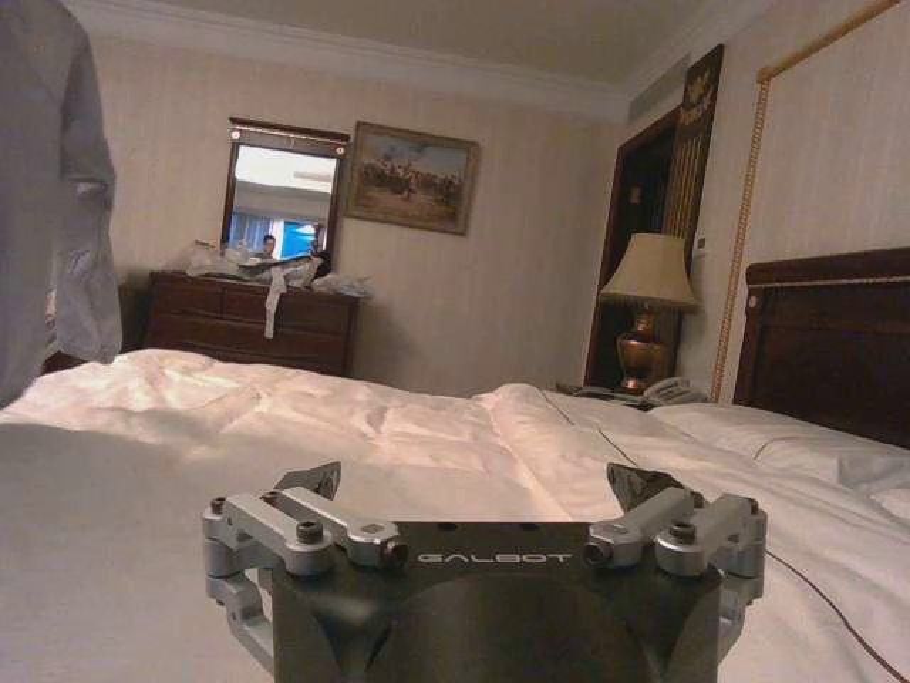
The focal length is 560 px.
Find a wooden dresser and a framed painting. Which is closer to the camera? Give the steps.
Wooden dresser: pixel (213, 316), depth: about 317.2 cm
Framed painting: pixel (413, 178), depth: about 371.4 cm
Comparison: 317.2 < 371.4
Closer to the camera: wooden dresser
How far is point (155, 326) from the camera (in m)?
3.147
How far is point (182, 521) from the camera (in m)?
0.630
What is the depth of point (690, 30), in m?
2.923
